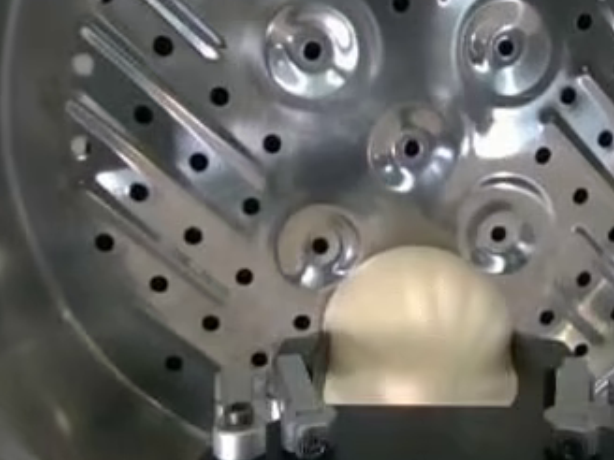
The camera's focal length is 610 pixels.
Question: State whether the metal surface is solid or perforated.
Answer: perforated

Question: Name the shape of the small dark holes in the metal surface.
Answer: round

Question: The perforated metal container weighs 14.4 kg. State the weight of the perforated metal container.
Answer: 14.4 kg

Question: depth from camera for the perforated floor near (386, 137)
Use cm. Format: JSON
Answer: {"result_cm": 22.5}

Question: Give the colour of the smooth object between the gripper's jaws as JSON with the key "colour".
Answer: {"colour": "cream"}

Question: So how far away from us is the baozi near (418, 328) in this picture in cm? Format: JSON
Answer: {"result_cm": 22.7}

